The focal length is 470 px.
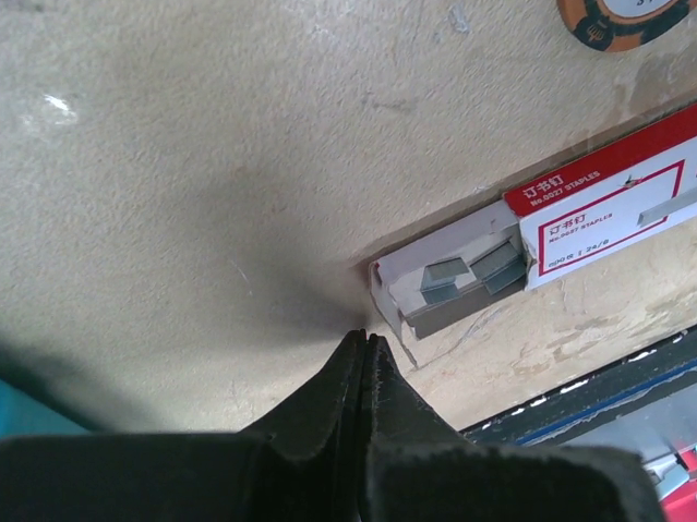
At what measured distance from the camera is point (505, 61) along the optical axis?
3.65 inches

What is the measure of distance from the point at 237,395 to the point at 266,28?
12.1cm

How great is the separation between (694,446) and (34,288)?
865mm

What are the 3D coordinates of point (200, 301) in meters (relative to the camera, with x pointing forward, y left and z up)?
(0.121, 0.037, -0.010)

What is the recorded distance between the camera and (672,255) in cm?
18.2

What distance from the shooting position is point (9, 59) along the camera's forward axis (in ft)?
0.234

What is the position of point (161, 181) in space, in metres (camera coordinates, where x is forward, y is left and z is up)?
(0.093, 0.035, 0.015)

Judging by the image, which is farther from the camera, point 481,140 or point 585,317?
point 585,317

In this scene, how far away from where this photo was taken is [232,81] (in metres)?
0.082

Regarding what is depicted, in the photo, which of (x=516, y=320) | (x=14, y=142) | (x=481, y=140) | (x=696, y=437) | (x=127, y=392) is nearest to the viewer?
(x=14, y=142)

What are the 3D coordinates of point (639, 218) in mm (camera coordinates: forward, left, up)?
(129, -85, 13)

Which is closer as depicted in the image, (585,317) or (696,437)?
(585,317)

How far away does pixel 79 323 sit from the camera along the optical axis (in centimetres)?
11.5

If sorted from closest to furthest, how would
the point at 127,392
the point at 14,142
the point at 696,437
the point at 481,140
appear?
the point at 14,142 → the point at 481,140 → the point at 127,392 → the point at 696,437

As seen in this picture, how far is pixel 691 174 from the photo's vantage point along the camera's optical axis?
12.1cm

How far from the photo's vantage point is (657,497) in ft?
0.096

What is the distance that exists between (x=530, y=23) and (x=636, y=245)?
4.49 inches

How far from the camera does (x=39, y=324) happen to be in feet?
0.366

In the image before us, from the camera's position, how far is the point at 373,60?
8.5 centimetres

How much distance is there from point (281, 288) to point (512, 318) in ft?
0.325

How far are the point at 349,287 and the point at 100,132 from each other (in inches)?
2.85

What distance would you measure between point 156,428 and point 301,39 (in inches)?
5.37

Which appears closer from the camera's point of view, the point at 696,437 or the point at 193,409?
the point at 193,409
